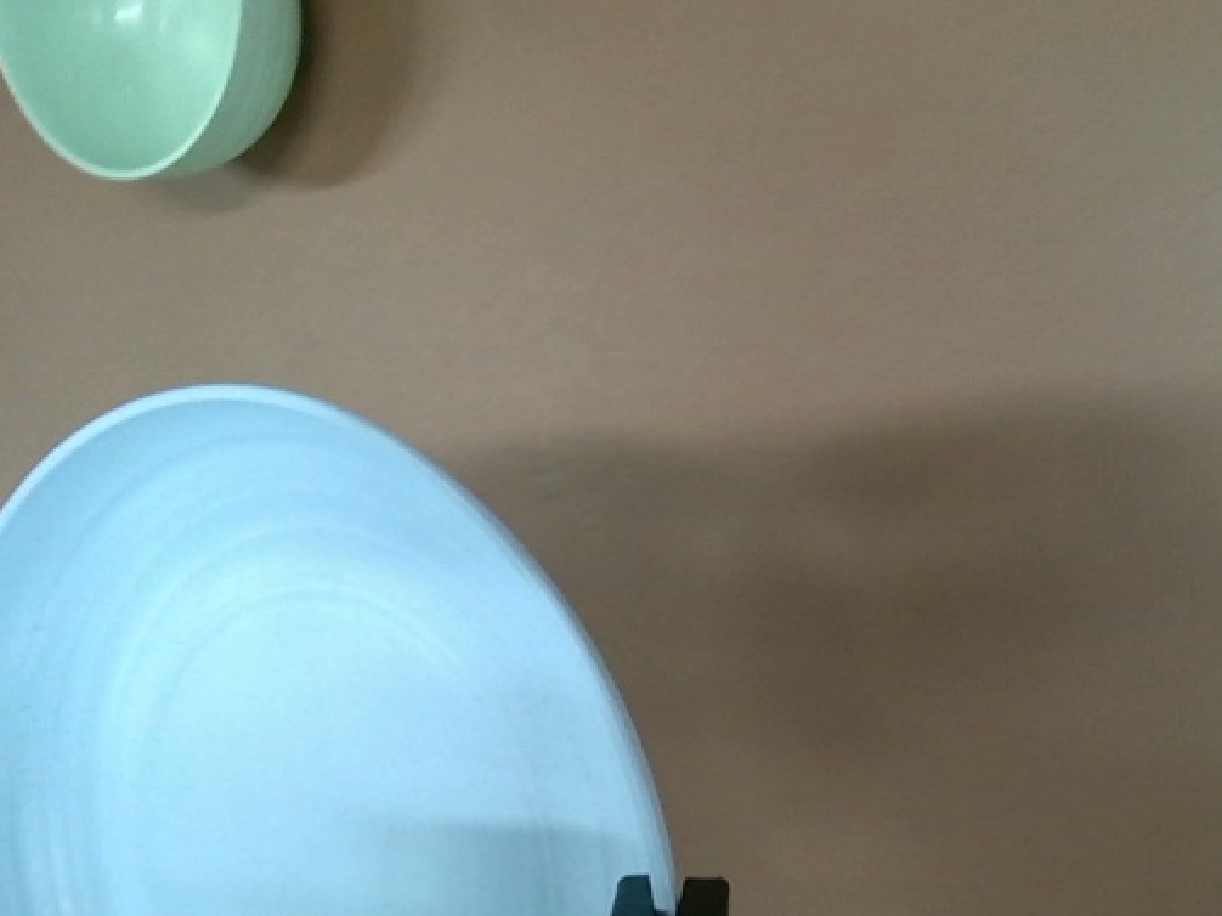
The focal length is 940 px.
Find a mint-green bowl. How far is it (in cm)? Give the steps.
Position in the image: (137, 74)
Endpoints: (10, 91), (290, 91)
Apparent size = 290 - 10 = 280 px
Actual size ≈ 11.2 cm
Distance from the camera = focal length × actual size / apparent size = 940 × 11.2 / 280 = 37.6 cm
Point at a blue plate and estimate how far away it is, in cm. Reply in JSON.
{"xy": [268, 754], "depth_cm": 20.0}
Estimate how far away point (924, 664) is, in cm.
33.9
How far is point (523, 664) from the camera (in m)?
0.175
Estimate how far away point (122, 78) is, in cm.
38.6
